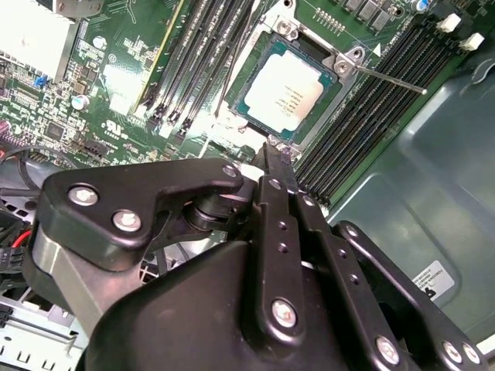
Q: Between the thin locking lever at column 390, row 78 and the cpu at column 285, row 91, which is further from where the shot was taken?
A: The more distant is the cpu.
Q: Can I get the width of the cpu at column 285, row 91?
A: Looks like 4 centimeters.
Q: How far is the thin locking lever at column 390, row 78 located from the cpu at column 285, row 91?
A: Roughly 7 centimeters.
